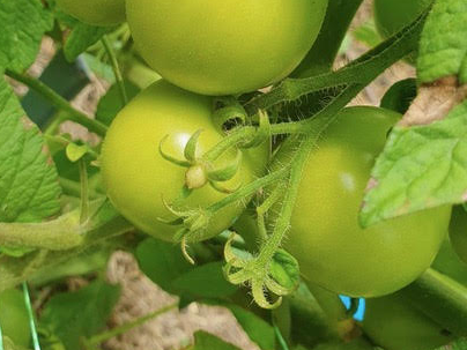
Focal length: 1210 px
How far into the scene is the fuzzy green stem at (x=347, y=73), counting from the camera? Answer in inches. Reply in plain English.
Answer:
The estimated depth of the fuzzy green stem at (x=347, y=73) from the camera is 15.4 in.
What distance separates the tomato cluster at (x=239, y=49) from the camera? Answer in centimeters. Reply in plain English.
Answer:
The z-distance from the camera to the tomato cluster at (x=239, y=49) is 37.5 cm.
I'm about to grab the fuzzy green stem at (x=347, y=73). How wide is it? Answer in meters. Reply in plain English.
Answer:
The fuzzy green stem at (x=347, y=73) measures 0.009 m across.
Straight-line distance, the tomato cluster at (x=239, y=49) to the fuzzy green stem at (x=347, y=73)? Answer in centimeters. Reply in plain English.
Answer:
The distance separating the tomato cluster at (x=239, y=49) and the fuzzy green stem at (x=347, y=73) is roughly 4.0 cm.
